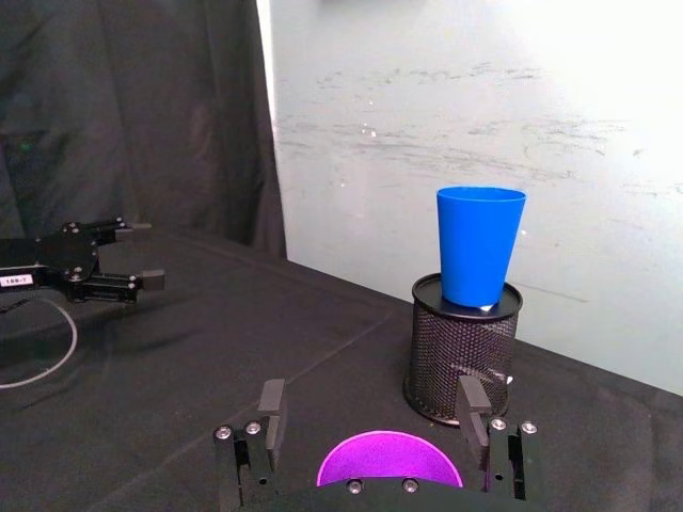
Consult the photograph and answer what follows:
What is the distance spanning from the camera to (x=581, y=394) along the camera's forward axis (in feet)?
1.199

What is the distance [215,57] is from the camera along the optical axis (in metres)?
0.889

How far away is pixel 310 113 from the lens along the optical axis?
957 mm

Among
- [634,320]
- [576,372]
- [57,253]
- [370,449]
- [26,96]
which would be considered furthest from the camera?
[26,96]

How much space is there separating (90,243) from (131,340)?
0.124 m

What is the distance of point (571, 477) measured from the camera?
0.929ft

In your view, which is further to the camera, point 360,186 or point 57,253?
point 360,186

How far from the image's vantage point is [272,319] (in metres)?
0.497

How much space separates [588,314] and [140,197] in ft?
2.771

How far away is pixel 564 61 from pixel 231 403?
0.614m

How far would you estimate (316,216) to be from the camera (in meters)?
1.035

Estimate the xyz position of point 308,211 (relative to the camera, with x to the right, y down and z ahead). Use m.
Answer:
(-0.079, -0.113, 1.050)

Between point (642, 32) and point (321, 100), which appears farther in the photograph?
point (321, 100)

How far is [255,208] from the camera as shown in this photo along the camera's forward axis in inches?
41.39

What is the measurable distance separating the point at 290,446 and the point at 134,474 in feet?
0.351

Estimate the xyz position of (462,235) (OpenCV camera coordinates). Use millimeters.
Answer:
(86, -15, 295)

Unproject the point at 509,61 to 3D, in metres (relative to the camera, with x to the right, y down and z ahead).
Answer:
(0.257, -0.298, 0.634)

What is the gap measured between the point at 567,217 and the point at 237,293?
500mm

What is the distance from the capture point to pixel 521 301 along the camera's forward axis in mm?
315

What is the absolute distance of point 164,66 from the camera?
32.39 inches

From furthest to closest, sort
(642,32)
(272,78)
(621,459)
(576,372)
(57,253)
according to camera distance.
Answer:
(272,78)
(642,32)
(576,372)
(57,253)
(621,459)

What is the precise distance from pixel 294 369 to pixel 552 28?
0.578 m

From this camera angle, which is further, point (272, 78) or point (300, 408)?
point (272, 78)
